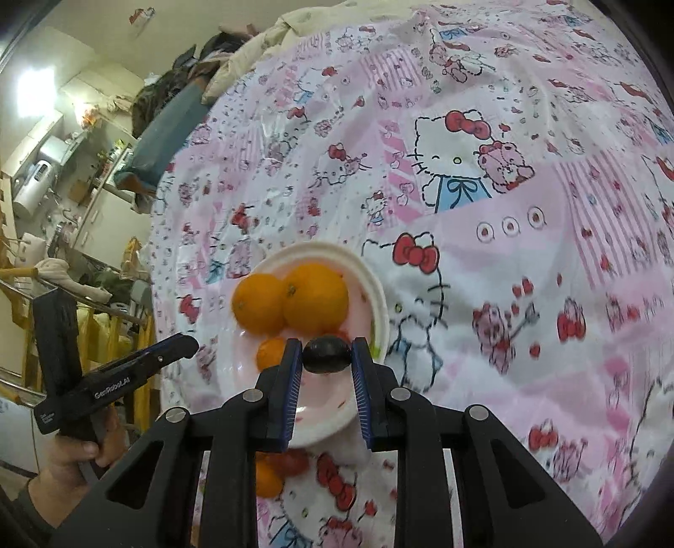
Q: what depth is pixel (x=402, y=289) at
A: 7.8 inches
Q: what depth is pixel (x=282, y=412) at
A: 2.8 inches
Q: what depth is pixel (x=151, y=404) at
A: 45.3 inches
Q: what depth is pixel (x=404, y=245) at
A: 8.3 inches
